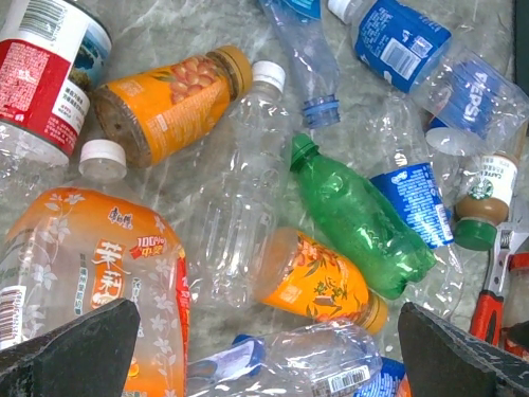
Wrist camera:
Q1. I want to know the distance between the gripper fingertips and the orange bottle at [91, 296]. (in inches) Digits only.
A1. 6.0

